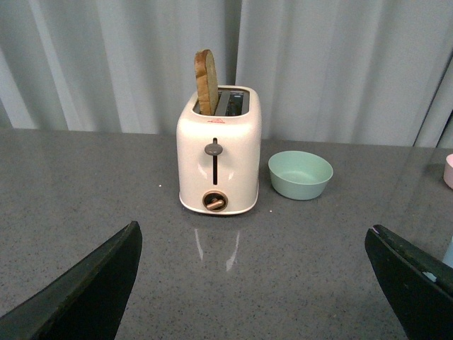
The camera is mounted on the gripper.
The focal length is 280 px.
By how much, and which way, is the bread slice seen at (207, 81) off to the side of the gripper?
3.7 centimetres left
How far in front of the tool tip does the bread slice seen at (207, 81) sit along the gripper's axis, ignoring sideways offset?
35.7 centimetres
